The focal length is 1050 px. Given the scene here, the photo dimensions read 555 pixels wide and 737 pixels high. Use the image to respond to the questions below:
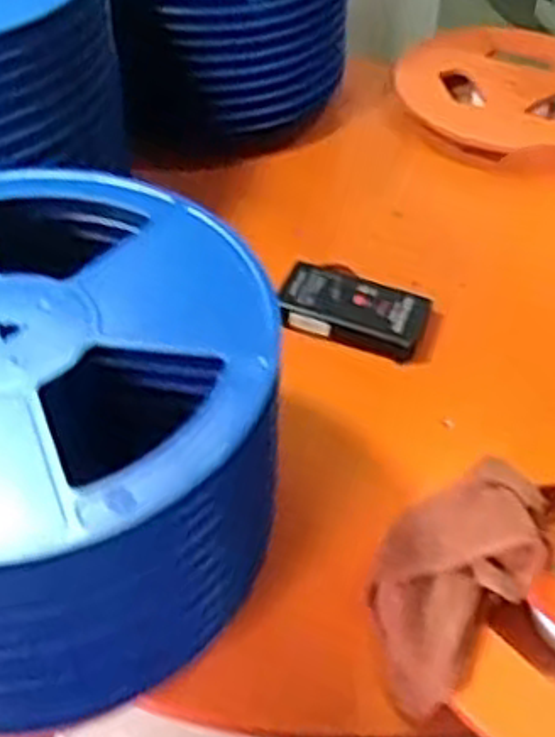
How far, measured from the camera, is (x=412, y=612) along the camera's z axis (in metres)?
0.69

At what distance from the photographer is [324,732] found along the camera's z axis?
2.249 feet

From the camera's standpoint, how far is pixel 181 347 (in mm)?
628

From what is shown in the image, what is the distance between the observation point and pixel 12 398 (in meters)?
0.60

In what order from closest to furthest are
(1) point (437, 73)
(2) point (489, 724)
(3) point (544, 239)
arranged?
(2) point (489, 724), (3) point (544, 239), (1) point (437, 73)

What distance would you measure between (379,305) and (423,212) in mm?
173

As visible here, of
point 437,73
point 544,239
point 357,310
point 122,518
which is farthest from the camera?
point 437,73

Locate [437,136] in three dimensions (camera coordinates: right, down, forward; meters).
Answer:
(0.171, -0.249, 1.100)

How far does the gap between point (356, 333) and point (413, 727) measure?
1.093 ft

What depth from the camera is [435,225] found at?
1.03m

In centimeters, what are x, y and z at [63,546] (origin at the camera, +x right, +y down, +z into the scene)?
(-10.6, 8.7, 53.3)

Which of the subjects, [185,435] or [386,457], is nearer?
[185,435]

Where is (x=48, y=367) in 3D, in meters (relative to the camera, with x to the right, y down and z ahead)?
(-0.133, -0.001, 0.614)

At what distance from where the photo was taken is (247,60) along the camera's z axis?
3.309 feet

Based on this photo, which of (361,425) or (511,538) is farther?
(361,425)

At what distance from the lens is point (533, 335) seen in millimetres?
922

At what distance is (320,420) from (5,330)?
28.9 centimetres

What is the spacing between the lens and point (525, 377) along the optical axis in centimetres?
90.1

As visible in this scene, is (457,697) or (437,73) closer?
(457,697)

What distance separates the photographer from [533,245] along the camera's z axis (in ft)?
3.27

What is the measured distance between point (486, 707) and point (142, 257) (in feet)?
1.14

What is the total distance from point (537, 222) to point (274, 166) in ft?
0.88

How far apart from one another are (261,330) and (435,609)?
0.22 meters
